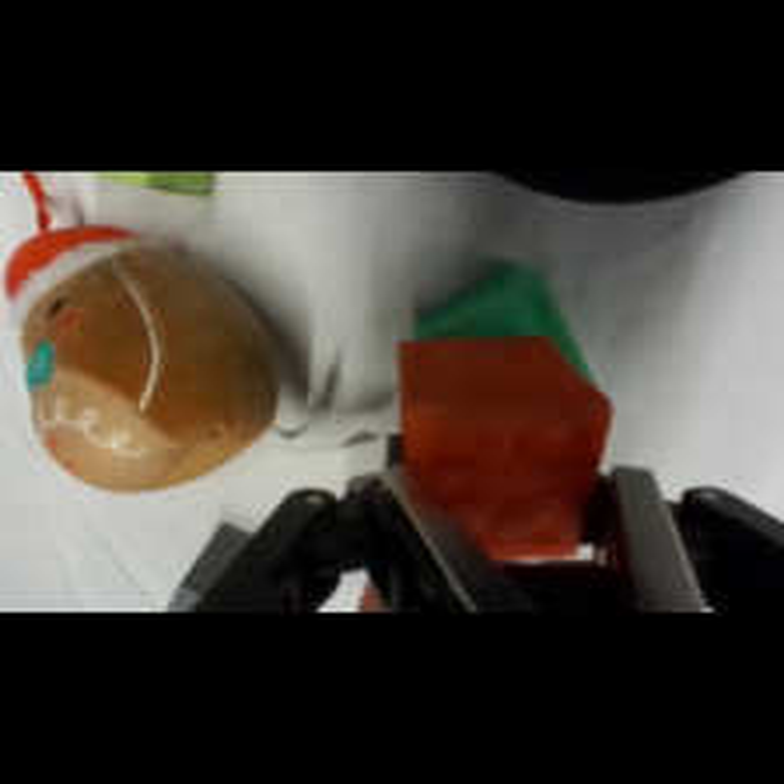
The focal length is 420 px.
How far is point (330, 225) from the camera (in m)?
0.199
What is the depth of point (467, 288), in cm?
20.3
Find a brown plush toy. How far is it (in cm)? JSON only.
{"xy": [145, 372], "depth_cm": 14.0}
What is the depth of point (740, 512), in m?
0.100
